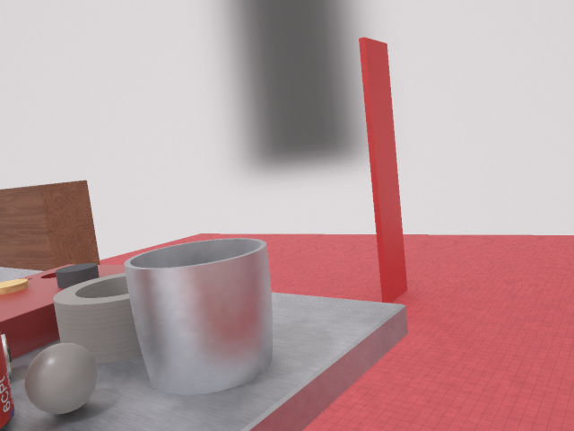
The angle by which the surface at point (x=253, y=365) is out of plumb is 8 deg.
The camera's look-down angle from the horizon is 7 deg.
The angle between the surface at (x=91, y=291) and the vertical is 0 deg.
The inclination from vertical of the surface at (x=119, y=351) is 0 deg.
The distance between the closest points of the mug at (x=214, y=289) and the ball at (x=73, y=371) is 2.9 cm.
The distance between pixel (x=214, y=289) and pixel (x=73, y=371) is 9.7 cm.
